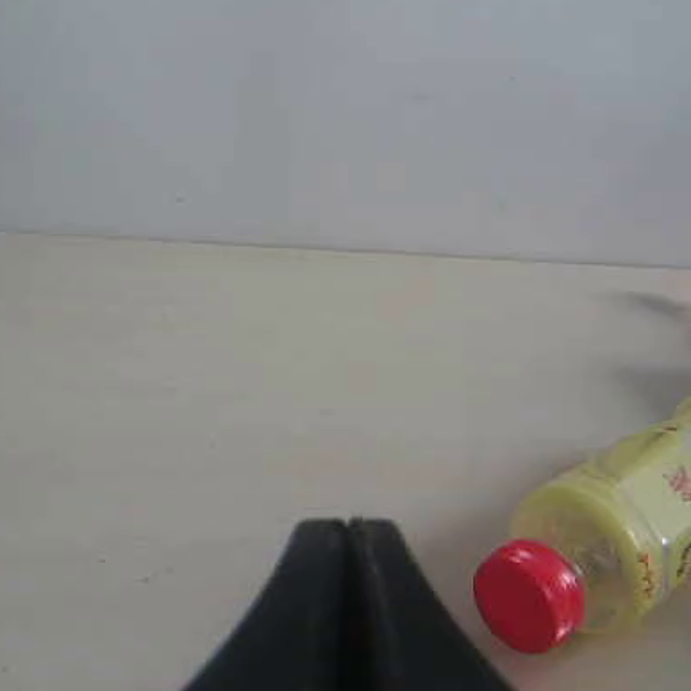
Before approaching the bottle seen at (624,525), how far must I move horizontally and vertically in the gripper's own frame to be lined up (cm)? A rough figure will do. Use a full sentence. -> It's 11 cm to the right and 11 cm down in the gripper's frame.
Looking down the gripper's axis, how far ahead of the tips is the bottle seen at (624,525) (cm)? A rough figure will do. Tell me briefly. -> 20 cm along the approach axis.
